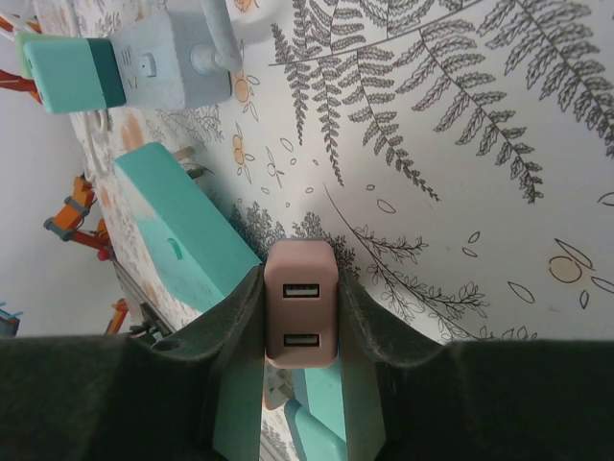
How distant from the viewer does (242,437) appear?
82 mm

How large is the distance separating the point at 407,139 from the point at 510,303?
0.193ft

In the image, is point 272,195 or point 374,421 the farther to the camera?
point 272,195

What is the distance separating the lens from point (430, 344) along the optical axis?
77mm

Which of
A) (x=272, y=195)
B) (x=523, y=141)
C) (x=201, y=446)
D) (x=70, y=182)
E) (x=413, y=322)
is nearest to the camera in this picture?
(x=201, y=446)

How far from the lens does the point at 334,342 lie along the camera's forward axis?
0.13 metres

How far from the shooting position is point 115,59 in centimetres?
23.5

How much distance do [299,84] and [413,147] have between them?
0.193 ft

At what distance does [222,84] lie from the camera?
18.7 centimetres

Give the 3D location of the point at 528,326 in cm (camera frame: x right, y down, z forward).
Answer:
(6.4, 2.8, 10.9)

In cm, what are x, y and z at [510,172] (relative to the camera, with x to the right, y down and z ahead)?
(5.3, -1.5, 9.9)

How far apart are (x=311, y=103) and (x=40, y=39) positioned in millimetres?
180

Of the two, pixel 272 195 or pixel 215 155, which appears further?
pixel 215 155

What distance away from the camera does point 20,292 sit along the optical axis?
2.271ft

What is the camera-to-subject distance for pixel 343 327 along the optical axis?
0.11 metres

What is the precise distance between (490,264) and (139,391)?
10.2 cm

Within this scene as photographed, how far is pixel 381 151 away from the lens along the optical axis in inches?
5.14

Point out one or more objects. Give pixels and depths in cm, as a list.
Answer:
- pink two-port USB plug block [300,322]: 12.9 cm
